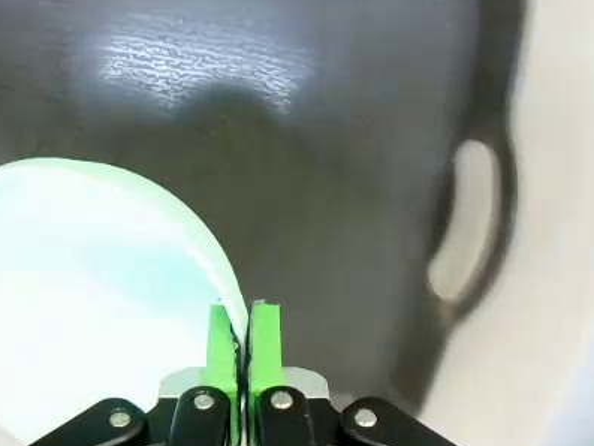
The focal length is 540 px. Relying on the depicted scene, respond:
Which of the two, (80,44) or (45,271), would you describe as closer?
(45,271)

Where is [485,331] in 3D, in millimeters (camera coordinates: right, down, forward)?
(114, 65, 311)

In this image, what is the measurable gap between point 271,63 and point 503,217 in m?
0.133

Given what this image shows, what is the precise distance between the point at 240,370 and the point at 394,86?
173 mm

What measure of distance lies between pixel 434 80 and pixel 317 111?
0.060m

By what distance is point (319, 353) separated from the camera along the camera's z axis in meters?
0.316

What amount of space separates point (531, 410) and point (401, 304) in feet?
0.441

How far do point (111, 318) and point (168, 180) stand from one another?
12.2 cm

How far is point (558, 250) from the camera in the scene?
0.953 ft

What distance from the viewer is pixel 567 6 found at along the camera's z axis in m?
0.240

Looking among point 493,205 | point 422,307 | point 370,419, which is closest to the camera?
point 370,419

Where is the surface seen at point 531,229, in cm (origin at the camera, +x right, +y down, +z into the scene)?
(13.2, 0.5, 28.7)

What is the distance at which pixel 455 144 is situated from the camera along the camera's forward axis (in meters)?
0.265

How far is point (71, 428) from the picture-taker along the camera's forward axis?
0.095 m

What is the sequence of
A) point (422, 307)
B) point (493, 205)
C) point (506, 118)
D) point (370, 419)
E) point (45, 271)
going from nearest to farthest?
point (370, 419) → point (45, 271) → point (506, 118) → point (493, 205) → point (422, 307)

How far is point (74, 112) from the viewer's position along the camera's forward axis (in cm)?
26.8

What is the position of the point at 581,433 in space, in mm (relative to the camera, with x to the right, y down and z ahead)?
(888, 651, 1443)

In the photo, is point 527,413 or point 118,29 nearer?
point 118,29

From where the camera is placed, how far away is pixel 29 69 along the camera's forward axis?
0.853ft

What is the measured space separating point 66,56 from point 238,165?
0.354 ft

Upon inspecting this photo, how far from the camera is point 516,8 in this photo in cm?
21.9

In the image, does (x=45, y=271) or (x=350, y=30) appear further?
(x=350, y=30)

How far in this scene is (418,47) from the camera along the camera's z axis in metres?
0.250
